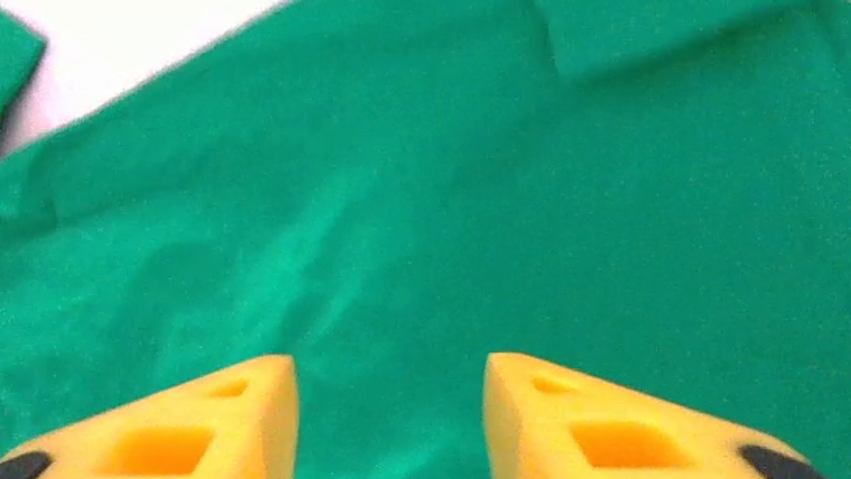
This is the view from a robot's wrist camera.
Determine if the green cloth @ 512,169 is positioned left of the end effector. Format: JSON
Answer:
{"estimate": false}
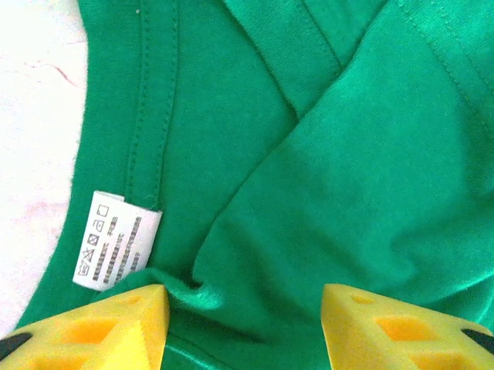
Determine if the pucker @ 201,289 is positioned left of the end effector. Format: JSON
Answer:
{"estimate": true}
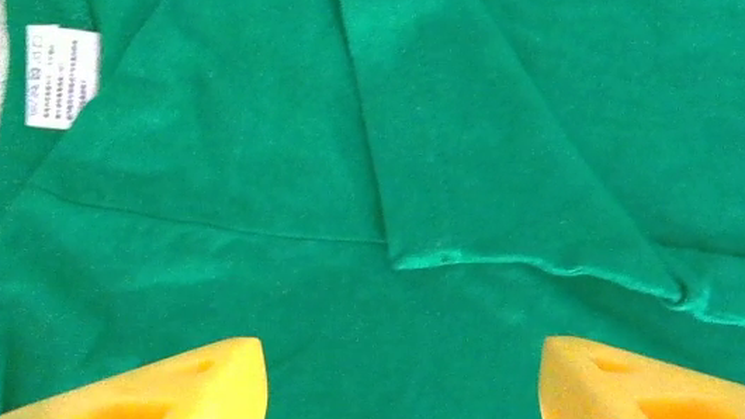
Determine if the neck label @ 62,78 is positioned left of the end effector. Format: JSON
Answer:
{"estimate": true}
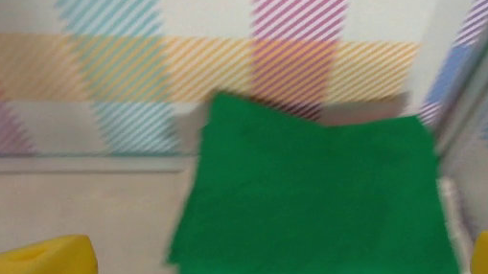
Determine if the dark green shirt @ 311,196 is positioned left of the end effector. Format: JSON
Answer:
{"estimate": false}
